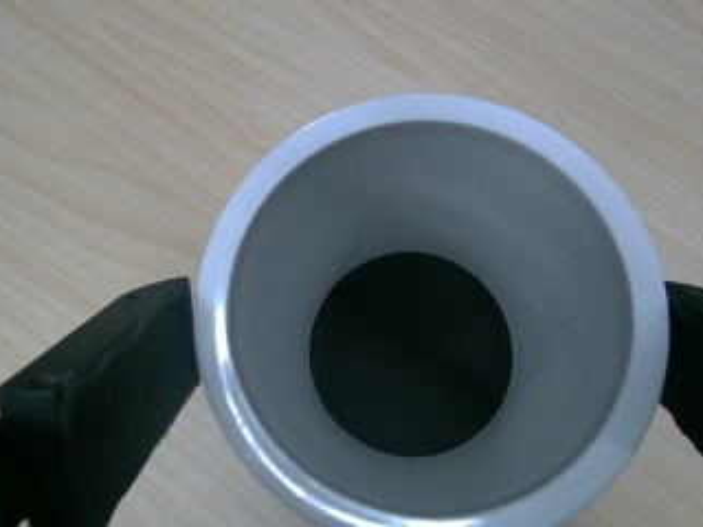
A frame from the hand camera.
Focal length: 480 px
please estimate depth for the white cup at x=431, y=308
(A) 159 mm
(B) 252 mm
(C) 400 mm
A
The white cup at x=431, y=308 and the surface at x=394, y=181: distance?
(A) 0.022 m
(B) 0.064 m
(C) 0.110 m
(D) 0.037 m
B
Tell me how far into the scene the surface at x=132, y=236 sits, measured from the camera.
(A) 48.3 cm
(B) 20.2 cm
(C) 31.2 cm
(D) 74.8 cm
B
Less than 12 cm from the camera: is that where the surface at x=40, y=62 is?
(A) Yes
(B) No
B
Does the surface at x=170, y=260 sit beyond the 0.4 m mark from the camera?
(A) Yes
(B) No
B
